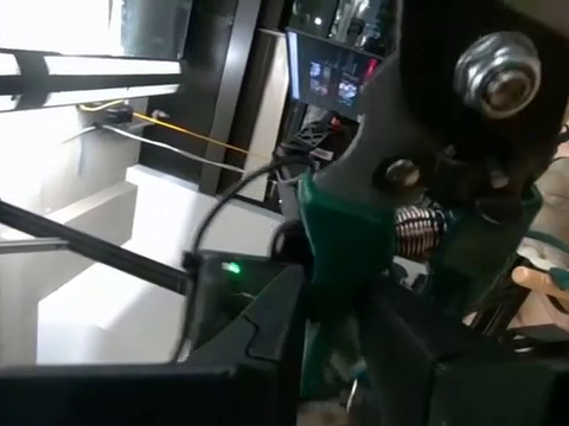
Along the camera's viewing axis, the surface at 91,126 is 2.86m out.
Of the surface at 209,172 and the surface at 27,117, nearest the camera position is the surface at 27,117.
Between the surface at 91,86 and the surface at 91,126, the distance is 1.26m.
In the comparison between the surface at 237,39 and the surface at 91,86, the closer to the camera is the surface at 91,86.
Looking through the camera, the surface at 210,269 is about 0.24m away.
The distance separating the surface at 237,39 and the surface at 178,161 is roughly 1.20m.
